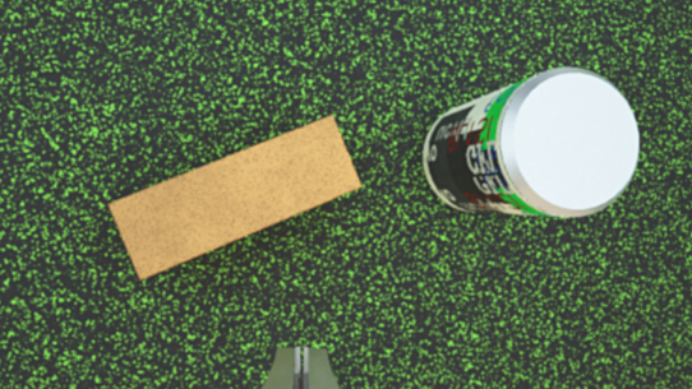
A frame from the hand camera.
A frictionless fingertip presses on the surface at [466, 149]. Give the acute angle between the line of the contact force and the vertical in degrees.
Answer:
Approximately 90°
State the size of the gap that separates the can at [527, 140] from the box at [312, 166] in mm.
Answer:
Approximately 58mm
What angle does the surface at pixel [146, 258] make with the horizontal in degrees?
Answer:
Approximately 0°
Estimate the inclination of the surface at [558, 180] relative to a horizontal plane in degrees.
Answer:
Approximately 0°
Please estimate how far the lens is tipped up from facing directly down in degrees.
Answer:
Approximately 13°
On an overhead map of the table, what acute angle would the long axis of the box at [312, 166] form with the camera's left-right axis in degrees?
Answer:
Approximately 23°
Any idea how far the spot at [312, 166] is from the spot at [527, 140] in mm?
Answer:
Approximately 109mm
